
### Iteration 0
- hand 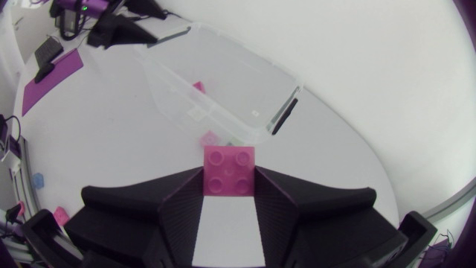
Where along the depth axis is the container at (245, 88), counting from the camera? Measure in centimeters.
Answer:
Approximately 37.9 cm.

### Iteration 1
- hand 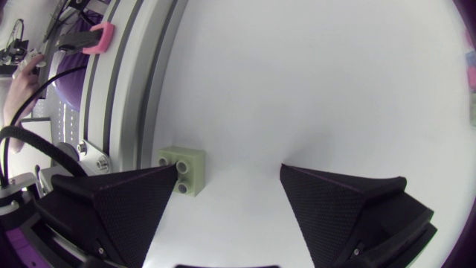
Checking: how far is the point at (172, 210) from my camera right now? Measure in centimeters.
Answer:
Approximately 14.2 cm.
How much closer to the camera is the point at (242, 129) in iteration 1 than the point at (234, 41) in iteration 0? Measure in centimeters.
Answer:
20.6 cm.
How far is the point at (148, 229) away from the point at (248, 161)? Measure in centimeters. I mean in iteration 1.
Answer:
Approximately 8.2 cm.
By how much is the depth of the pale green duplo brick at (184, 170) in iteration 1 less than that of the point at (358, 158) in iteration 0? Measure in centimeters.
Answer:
33.4 cm.
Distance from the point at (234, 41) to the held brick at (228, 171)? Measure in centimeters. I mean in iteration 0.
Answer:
Approximately 30.9 cm.
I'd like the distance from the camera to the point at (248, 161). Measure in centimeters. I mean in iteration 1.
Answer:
Approximately 12.2 cm.
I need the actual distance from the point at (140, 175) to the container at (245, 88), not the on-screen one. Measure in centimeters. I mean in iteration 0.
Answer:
Approximately 29.5 cm.
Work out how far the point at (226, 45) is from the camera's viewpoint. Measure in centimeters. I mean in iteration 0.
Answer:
Approximately 34.1 cm.
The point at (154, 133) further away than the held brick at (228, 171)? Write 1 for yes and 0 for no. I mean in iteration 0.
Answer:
1
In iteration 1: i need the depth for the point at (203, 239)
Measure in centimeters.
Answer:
Approximately 13.6 cm.
